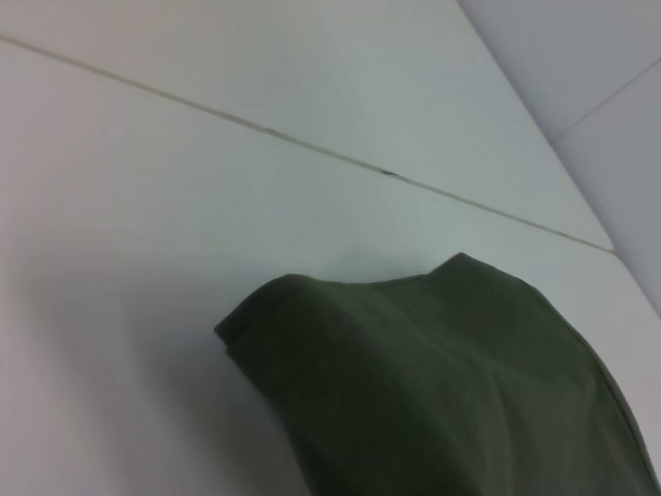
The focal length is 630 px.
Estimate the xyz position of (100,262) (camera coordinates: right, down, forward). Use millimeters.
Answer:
(-78, 4, 223)

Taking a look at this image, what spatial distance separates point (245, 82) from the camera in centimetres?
36.8

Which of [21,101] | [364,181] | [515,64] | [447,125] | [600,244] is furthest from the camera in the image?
[515,64]

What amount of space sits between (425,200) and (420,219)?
0.093ft

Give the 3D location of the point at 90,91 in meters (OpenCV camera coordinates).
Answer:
(-0.100, -0.069, 0.272)

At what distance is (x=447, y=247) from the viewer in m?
0.433

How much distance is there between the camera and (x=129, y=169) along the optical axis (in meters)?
0.260

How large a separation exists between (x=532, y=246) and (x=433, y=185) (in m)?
0.137

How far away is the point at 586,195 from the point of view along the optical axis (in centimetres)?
79.9

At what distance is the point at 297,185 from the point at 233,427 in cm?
15.8

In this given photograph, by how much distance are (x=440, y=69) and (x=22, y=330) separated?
57.0 cm

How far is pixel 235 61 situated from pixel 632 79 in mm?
593

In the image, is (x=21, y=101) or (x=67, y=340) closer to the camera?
(x=67, y=340)

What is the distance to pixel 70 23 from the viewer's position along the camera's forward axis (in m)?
0.288

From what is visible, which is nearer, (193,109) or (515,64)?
(193,109)

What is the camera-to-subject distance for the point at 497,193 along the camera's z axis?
57.2cm

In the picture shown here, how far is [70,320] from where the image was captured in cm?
20.1

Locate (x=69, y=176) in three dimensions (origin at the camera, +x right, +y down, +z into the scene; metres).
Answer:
(-0.095, -0.028, 0.236)

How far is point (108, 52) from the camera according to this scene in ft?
0.970

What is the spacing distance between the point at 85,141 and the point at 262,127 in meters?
0.121

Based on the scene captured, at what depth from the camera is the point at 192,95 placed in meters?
0.323

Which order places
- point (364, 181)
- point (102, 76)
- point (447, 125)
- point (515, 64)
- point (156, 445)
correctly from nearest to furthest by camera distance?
point (156, 445) → point (102, 76) → point (364, 181) → point (447, 125) → point (515, 64)
